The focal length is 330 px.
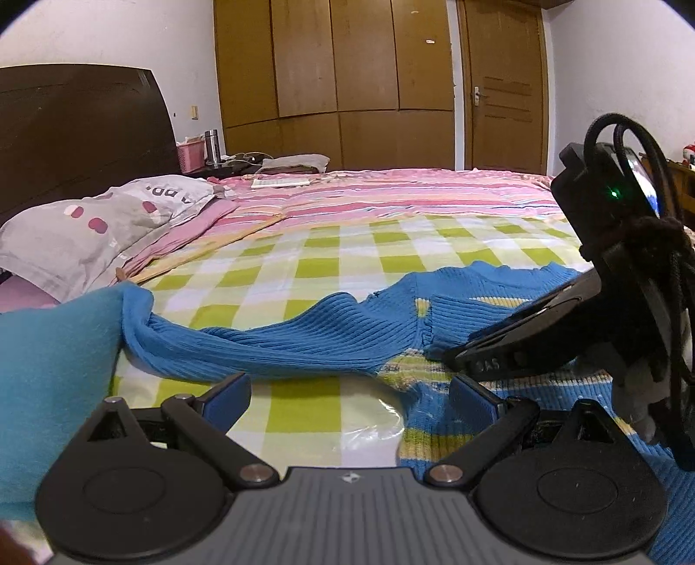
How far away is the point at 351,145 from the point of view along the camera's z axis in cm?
206.1

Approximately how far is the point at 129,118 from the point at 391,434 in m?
1.300

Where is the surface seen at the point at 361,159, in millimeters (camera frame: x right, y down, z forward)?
(81, -994, 2114)

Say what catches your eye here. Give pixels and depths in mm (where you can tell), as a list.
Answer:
- teal cloth [52,391]
- pink striped blanket [391,195]: 805 mm
- green-checked sheet [321,265]: 427 mm
- blue knit sweater [303,339]: 276 mm

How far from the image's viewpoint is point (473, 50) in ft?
6.679

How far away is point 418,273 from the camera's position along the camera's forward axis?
35.6cm

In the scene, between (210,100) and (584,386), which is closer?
(584,386)

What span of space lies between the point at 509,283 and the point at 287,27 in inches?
91.22

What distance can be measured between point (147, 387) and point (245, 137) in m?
2.236

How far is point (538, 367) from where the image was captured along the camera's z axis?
13.3cm

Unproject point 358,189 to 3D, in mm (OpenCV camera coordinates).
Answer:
(24, -319, 884)

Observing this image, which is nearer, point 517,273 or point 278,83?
point 517,273

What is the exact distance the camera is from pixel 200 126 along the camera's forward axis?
1.651 m

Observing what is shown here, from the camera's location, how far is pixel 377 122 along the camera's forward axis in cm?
197.9

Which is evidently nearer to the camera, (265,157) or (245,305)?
(245,305)

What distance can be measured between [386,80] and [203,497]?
2.365m

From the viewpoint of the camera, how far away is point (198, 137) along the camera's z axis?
4.206 ft

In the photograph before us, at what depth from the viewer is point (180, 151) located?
121.1cm
